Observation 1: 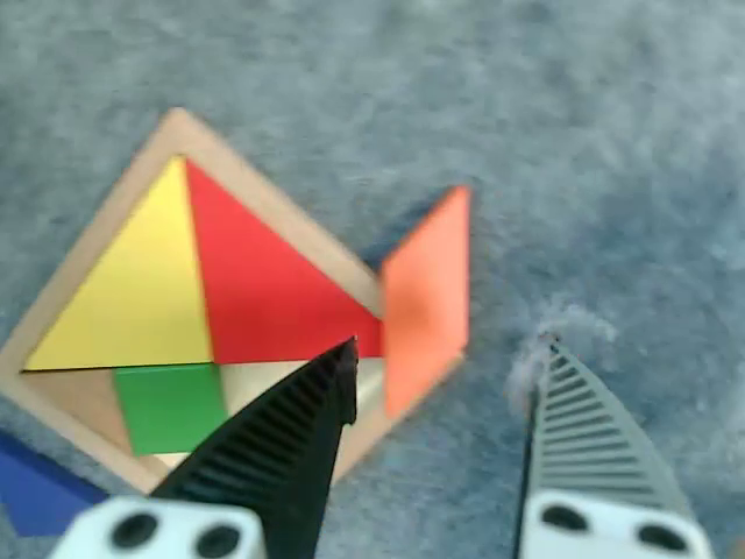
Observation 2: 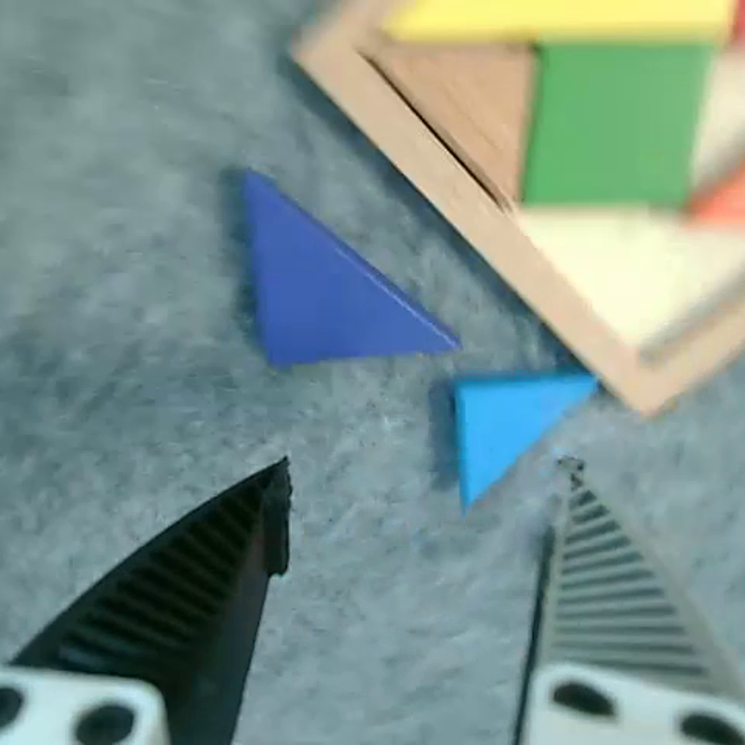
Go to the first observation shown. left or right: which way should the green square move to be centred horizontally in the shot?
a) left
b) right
b) right
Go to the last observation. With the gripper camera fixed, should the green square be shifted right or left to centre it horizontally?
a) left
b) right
a) left
